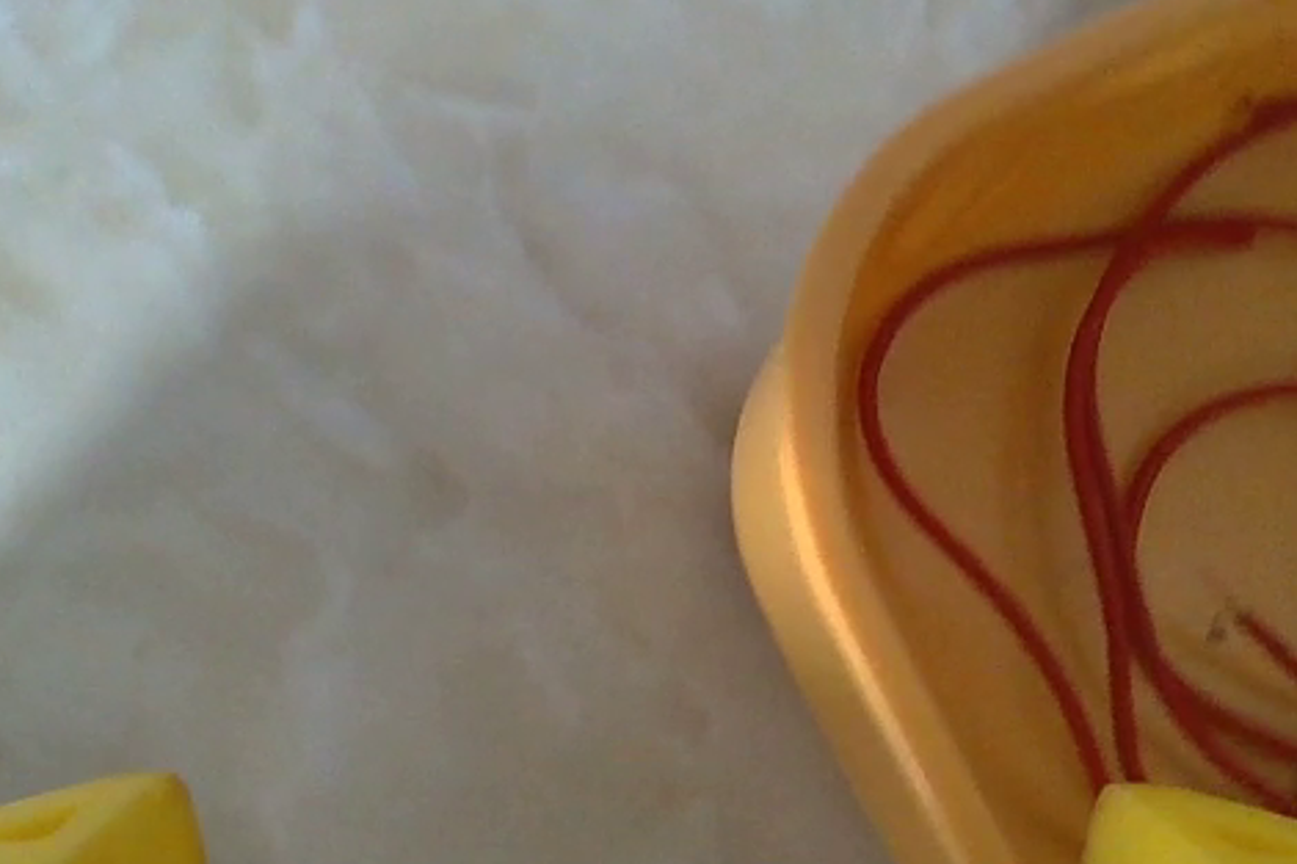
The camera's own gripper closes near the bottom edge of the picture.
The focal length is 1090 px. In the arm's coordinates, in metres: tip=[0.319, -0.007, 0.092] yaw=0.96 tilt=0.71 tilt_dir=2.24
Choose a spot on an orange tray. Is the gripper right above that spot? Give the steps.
Orange tray: pixel (859, 652)
Spot straight below the gripper: (518, 768)
Offset right in the picture ≈ 0.027 m
Offset up in the picture ≈ 0.017 m
Picture right, in the arm's axes = (cos(yaw), sin(yaw)) = (cos(0.96), sin(0.96)) = (0.574, 0.819)
Picture up, in the arm's axes = (-sin(yaw), cos(yaw)) = (-0.819, 0.574)
Move = offset right * picture right + offset up * picture up = 0.027 * (0.574, 0.819) + 0.017 * (-0.819, 0.574) = (0.002, 0.032) m
Target = tip + move = (0.319, -0.007) + (0.002, 0.032) = (0.321, 0.025) m
Length of the move = sqrt(0.002^2 + 0.032^2) = 0.032 m
Lined up (within 0.02 m)? 0.032 >= 0.02, so no
